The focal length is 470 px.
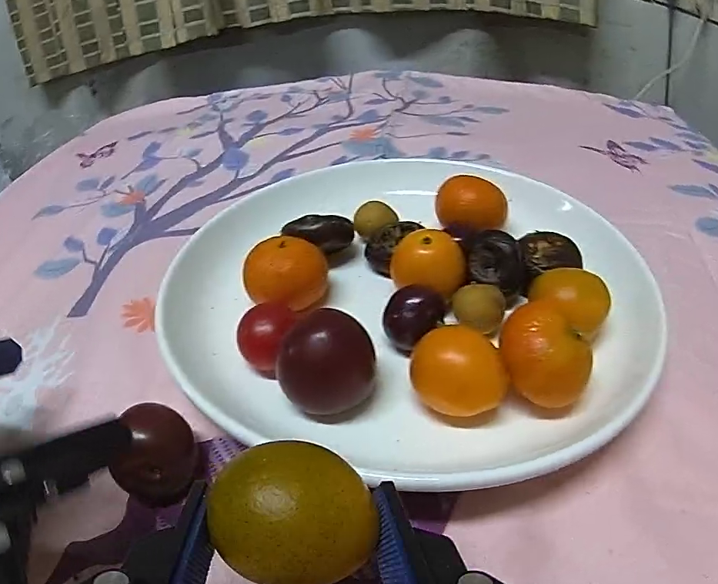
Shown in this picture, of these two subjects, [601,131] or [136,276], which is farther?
[601,131]

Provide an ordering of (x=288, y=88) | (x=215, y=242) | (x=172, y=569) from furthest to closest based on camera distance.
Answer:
(x=288, y=88) → (x=215, y=242) → (x=172, y=569)

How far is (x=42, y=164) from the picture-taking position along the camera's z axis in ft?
1.812

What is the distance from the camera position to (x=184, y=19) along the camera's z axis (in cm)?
81.6

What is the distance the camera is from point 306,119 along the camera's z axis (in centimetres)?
51.2

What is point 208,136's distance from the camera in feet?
1.655

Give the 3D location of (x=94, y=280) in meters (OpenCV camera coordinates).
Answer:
(-0.188, -0.014, 0.304)

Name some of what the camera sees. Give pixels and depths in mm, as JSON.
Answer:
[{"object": "white plate", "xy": [624, 421], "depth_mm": 146}, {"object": "yellow-green fruit", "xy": [293, 525], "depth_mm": 95}]

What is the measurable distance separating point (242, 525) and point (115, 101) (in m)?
1.365

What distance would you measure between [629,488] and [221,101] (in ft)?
2.182

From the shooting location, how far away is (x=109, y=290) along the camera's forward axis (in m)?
0.290

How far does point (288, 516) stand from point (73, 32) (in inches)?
51.10

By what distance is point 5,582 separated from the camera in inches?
2.78

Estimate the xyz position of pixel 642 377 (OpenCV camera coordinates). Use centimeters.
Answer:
(11.7, 2.9, 16.6)

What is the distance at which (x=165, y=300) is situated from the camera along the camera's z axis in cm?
22.0

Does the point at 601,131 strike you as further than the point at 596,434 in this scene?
Yes

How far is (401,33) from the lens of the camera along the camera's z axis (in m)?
0.965

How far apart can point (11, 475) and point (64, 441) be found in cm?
2.5
